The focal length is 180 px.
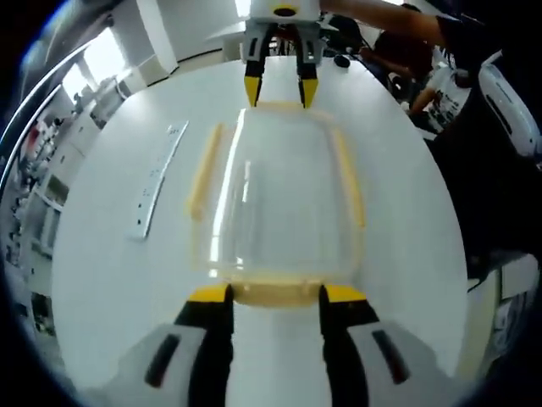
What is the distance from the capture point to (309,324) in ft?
0.575

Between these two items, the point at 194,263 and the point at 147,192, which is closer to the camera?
the point at 194,263

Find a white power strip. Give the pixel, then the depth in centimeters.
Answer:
(157, 179), 29.4 centimeters

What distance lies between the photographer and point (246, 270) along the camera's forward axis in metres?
0.172

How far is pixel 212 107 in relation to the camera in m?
0.388

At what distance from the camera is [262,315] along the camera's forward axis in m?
0.185

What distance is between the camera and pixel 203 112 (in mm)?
382

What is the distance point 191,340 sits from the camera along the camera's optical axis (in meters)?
0.051

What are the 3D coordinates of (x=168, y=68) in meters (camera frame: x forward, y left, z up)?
(2.623, 2.412, 3.059)

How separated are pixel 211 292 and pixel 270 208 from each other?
132 mm

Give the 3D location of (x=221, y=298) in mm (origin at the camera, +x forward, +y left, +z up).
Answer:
(90, 31, -55)

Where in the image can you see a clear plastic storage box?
(275, 195)

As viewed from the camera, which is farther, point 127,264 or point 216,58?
point 216,58

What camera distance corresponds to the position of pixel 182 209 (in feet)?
0.853

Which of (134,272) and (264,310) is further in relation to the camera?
(134,272)

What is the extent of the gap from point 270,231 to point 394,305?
0.197 meters

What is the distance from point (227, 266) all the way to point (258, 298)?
0.072 meters

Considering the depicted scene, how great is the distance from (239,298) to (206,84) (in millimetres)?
624

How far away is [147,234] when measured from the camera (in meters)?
0.244
